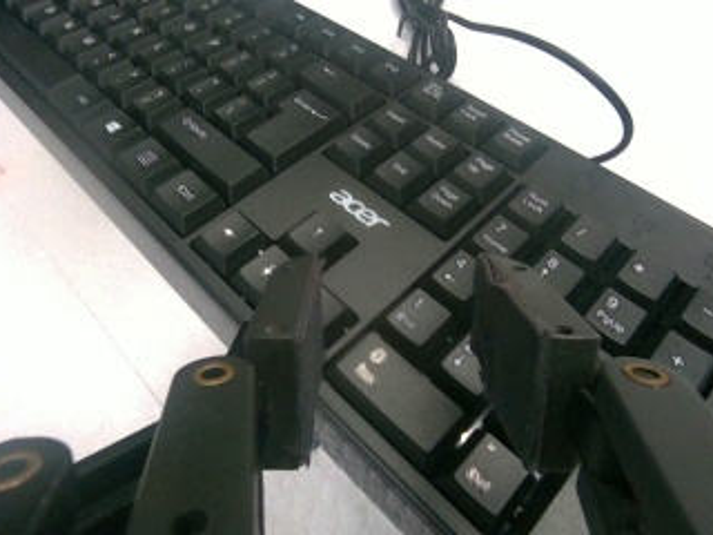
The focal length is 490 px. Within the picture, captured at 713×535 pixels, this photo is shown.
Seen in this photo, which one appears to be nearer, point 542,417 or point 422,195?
point 542,417

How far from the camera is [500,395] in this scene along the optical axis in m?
0.087

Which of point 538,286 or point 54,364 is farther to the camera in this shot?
point 54,364

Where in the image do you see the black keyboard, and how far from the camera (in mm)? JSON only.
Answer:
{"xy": [353, 168], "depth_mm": 167}

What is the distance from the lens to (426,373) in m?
0.128

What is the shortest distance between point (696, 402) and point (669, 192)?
161 millimetres

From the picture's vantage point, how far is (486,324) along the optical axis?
0.304ft

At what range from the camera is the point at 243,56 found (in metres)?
0.199

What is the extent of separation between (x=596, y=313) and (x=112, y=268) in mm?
153

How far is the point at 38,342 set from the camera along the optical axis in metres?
0.148

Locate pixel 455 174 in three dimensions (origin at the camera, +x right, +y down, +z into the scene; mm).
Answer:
(33, -31, 162)

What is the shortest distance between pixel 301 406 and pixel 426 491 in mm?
52

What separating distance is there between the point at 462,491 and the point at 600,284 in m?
0.074

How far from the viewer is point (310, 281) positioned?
91mm

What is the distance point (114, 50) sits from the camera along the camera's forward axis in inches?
8.18

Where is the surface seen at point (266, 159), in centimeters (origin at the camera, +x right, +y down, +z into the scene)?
(-3.2, -3.8, 16.9)

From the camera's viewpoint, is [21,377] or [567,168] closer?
[21,377]

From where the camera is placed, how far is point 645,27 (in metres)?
0.268
